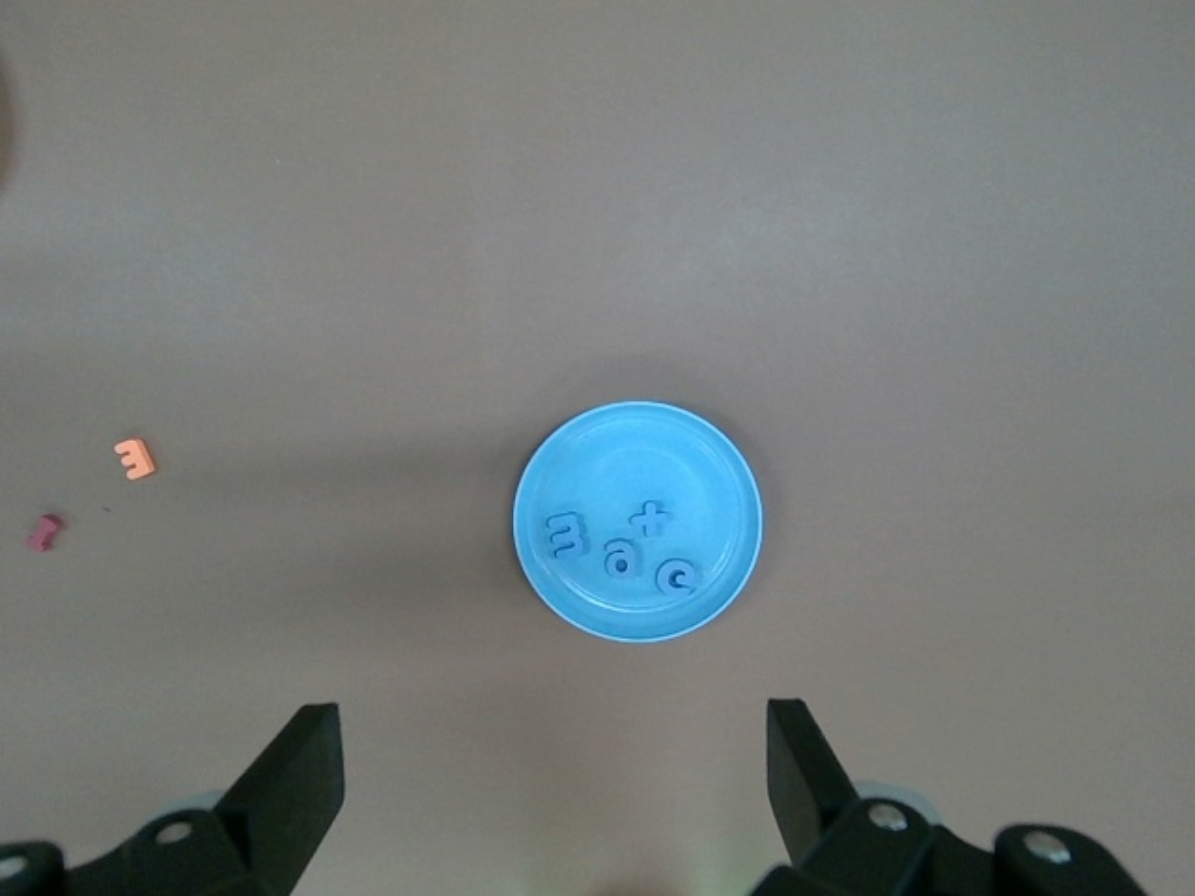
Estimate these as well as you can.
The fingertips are 42.9 cm off the table.
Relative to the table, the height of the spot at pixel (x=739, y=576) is 2.2 cm.
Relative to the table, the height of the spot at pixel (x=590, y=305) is 0.0 cm.
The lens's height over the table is 58.0 cm.
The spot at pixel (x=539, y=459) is 2.2 cm above the table.
